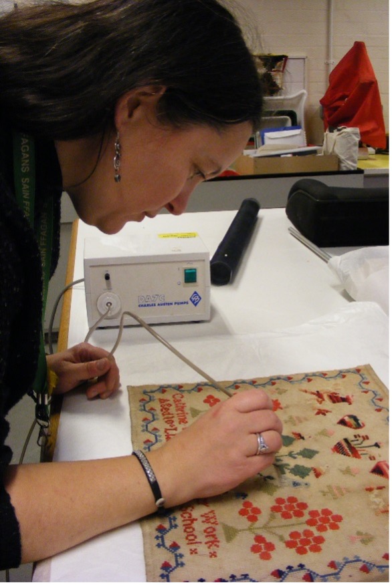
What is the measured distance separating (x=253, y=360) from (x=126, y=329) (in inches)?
11.0

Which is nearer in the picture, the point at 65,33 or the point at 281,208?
the point at 65,33

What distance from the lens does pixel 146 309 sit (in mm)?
1048

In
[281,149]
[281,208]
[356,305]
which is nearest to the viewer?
[356,305]

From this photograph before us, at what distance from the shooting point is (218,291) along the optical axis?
1234mm

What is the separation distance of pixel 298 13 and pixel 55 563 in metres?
3.59

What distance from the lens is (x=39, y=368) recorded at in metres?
0.74

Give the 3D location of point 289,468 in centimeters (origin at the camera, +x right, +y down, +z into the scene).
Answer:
(11, 21, 65)

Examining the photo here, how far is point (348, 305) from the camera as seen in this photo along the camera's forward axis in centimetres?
107

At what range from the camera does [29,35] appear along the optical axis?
669mm

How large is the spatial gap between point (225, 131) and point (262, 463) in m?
0.43

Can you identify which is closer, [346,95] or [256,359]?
[256,359]

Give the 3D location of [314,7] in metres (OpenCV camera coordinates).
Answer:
(0.75, -1.81, 3.39)

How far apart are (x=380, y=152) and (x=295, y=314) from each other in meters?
2.71

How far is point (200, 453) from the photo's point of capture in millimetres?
624

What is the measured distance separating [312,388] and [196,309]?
0.33m

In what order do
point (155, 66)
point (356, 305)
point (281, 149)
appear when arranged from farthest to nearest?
1. point (281, 149)
2. point (356, 305)
3. point (155, 66)

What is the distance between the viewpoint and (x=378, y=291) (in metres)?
1.07

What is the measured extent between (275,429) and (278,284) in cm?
64

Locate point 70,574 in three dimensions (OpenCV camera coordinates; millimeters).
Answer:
(-122, 275, 523)

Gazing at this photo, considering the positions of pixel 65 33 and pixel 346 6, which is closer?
pixel 65 33

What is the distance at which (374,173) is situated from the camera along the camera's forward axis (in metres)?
2.85

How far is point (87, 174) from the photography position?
73cm
